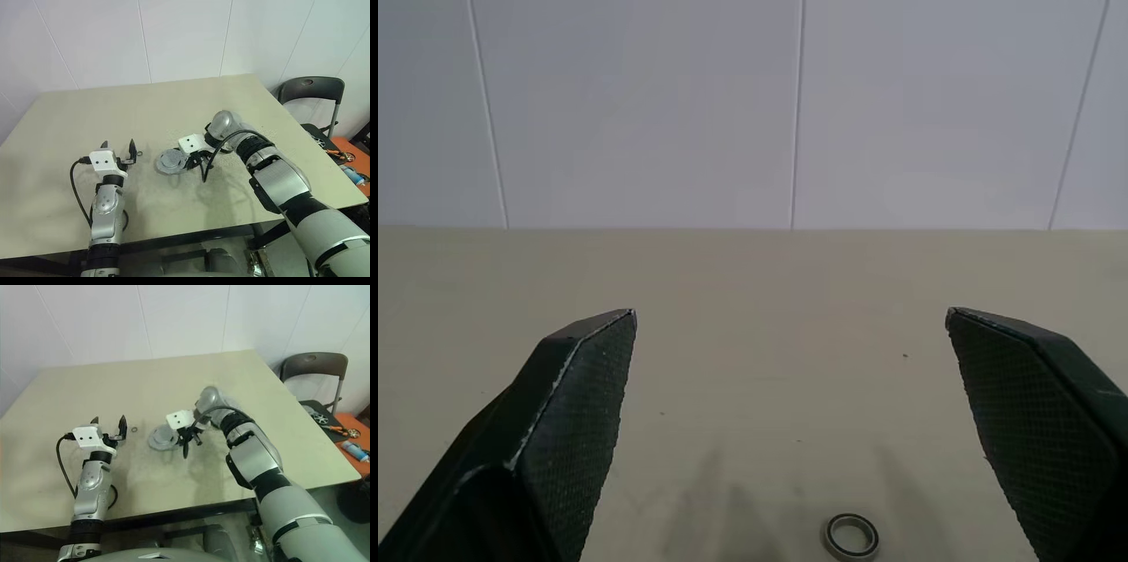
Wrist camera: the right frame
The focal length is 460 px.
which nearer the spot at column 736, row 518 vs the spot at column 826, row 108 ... the spot at column 736, row 518
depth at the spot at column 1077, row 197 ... 626 mm
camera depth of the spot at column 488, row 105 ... 549 mm
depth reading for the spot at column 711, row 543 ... 178 mm
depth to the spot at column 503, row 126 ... 558 mm
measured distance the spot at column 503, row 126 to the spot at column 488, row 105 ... 29 mm
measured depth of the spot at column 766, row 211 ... 609 mm
